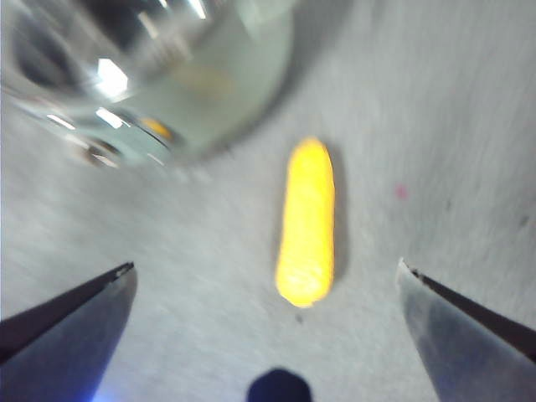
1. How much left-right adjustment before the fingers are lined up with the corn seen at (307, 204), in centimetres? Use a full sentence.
For the fingers to line up with the corn seen at (307, 204), the hand should shift 2.6 cm right.
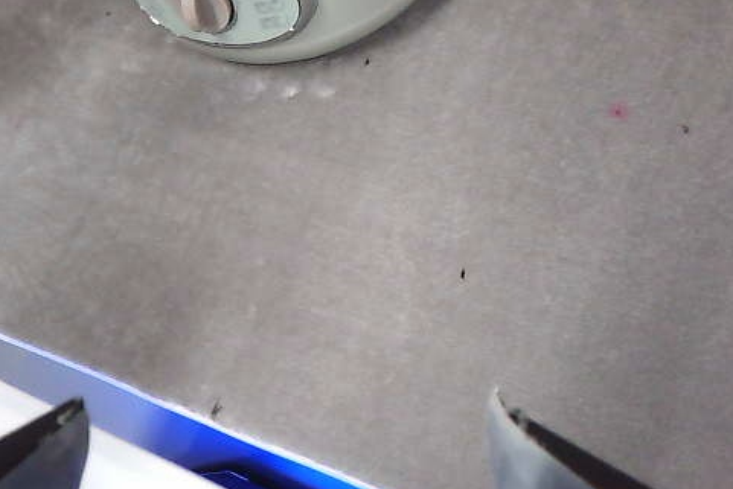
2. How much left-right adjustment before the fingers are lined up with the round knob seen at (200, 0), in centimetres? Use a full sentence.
For the fingers to line up with the round knob seen at (200, 0), the hand should shift 5.5 cm left.
